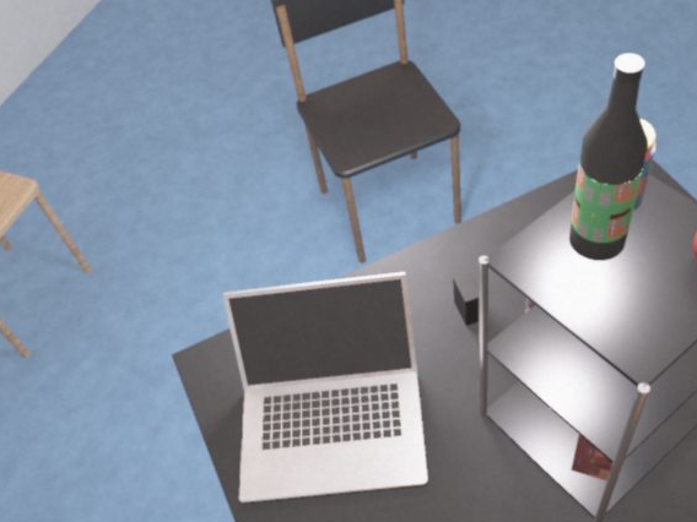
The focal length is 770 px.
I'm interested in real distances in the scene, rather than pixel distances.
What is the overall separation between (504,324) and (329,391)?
1.241 ft

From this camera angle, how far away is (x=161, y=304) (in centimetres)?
275.9

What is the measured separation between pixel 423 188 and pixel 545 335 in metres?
1.731

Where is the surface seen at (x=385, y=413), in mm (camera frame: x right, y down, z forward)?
(71, 288, 1449)

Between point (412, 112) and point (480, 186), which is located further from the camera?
point (480, 186)

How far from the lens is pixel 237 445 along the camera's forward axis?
1467 mm

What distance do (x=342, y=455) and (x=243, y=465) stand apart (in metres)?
0.186

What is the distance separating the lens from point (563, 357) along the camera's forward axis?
3.988 ft

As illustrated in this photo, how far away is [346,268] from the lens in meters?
2.741

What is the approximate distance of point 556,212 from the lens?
1.102 meters

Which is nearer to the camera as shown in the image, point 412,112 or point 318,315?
point 318,315

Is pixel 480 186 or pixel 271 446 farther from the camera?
pixel 480 186

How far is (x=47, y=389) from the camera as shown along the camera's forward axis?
260.4cm

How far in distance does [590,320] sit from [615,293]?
0.181 ft

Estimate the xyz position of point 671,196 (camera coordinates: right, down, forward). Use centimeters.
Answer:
(46.2, -9.2, 109.1)

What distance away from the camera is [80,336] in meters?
2.721

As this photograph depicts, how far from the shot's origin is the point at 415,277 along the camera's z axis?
1.651 metres
